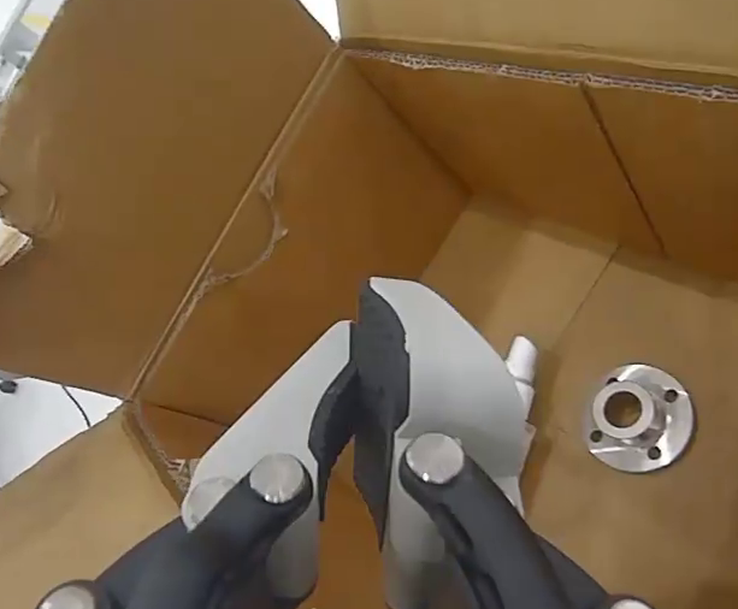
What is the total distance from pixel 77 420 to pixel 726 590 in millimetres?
1952

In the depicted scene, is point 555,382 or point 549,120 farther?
point 555,382

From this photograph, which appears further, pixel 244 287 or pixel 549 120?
pixel 244 287

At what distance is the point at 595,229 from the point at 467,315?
0.096m

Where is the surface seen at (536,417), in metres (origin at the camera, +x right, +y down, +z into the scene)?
(0.095, 0.063, 0.329)

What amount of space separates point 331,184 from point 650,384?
0.685 ft

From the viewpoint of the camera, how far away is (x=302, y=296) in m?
0.365

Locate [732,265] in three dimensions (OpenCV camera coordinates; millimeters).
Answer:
(173, -19, 271)

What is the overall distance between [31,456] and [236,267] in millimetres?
1993

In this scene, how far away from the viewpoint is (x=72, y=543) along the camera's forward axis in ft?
0.805

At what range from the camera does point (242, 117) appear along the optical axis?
0.298 m

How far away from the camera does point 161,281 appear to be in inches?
12.03

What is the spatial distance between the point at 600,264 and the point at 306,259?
17.5 cm

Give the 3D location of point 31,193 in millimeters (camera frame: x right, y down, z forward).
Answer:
(-148, -49, 251)

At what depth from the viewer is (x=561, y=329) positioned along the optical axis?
13.32 inches

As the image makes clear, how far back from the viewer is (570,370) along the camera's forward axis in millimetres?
326

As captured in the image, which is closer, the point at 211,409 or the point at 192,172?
the point at 192,172

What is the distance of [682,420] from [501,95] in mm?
180

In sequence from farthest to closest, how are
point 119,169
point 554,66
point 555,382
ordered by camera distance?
point 555,382 → point 119,169 → point 554,66

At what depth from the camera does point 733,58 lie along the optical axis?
6.71 inches

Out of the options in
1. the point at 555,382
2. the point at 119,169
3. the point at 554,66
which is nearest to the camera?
the point at 554,66

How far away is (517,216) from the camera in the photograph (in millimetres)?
383

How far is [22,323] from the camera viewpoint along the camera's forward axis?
0.267 metres
